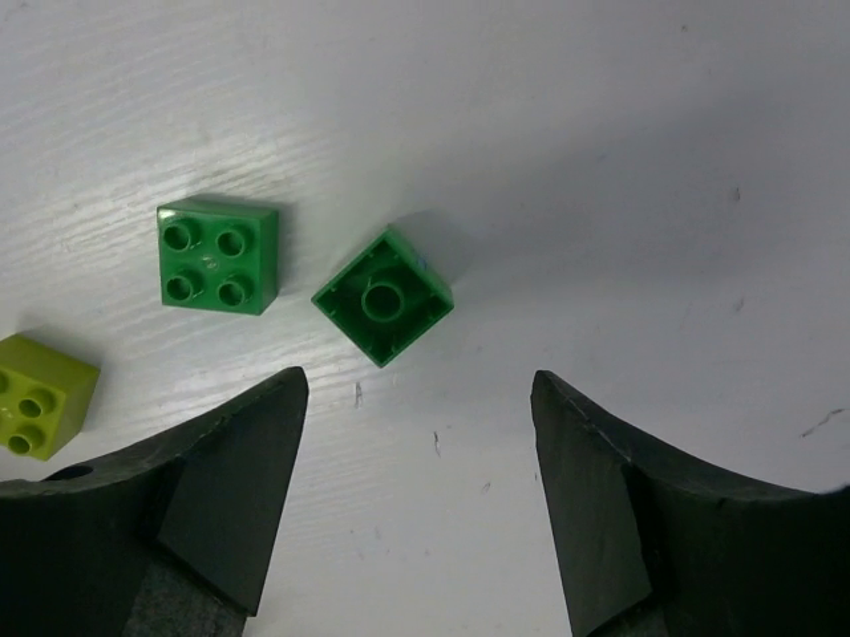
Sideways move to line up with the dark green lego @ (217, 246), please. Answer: Left: 6.0cm.
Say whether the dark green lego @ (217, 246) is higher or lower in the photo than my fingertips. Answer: Higher.
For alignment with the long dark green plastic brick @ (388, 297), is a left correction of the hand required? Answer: Yes.
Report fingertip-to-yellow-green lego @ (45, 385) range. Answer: 13.0cm.
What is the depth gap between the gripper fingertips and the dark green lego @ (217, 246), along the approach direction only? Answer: 3.3cm.
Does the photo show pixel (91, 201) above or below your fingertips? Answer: Above.
